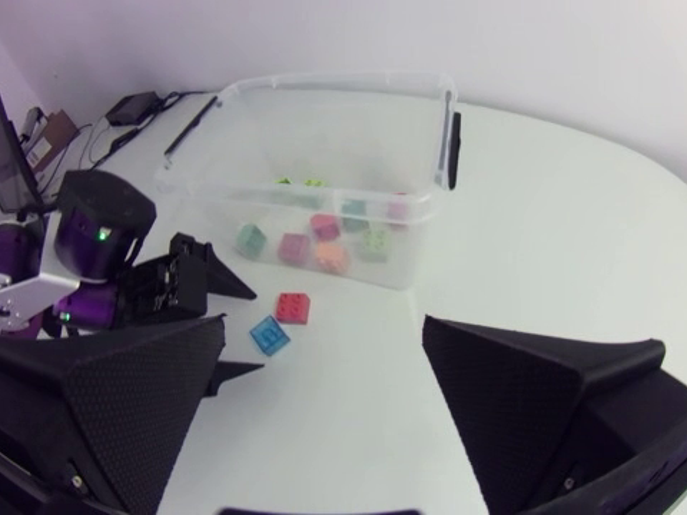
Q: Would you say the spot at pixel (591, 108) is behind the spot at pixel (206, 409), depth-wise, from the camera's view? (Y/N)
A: Y
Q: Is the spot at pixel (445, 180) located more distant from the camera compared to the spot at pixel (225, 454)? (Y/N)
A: N
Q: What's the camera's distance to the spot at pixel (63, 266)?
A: I'd say 0.158 meters.
